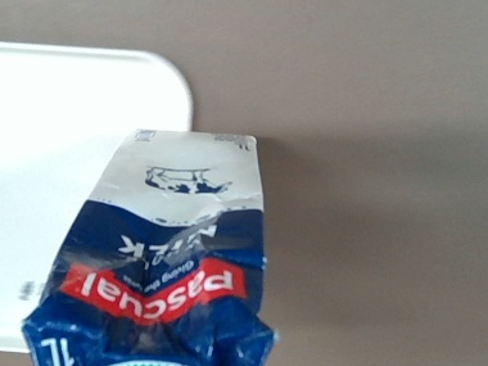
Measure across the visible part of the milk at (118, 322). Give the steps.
Real span ≈ 5.5 cm
Edge pixels: (23, 322), (263, 322)
Apparent span = 263 - 23 = 240 px
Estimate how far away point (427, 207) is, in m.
0.338
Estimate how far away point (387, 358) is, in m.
0.375
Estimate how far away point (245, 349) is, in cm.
11.3
